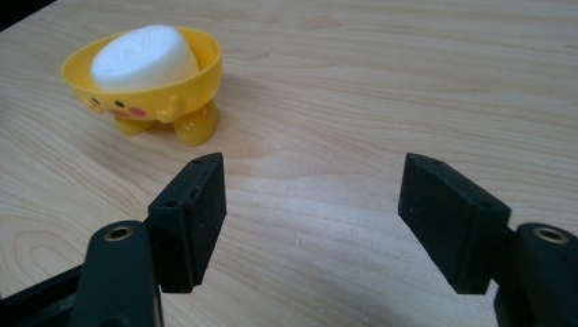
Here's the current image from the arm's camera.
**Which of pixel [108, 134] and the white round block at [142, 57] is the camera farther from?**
Pixel [108, 134]

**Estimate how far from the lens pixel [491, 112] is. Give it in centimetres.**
18.6 cm

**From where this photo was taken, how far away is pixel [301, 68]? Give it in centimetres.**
25.0 cm

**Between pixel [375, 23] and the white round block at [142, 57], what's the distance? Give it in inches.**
8.1 in

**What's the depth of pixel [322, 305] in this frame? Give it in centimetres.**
13.5 cm

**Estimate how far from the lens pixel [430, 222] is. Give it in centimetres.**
8.9 cm

